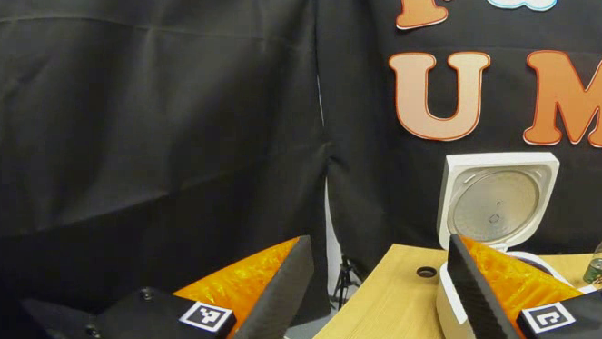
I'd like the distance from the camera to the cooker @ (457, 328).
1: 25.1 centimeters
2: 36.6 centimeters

2

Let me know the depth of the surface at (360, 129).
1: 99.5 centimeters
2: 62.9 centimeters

1

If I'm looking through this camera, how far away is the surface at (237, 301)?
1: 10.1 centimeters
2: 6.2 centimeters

1

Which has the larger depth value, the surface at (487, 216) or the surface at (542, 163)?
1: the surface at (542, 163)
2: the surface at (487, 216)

2

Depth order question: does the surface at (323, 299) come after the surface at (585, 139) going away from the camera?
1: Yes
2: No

1

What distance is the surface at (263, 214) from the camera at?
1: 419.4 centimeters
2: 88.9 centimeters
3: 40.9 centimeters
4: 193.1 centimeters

2

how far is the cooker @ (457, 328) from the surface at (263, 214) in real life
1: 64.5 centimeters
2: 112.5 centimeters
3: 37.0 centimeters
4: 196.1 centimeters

1

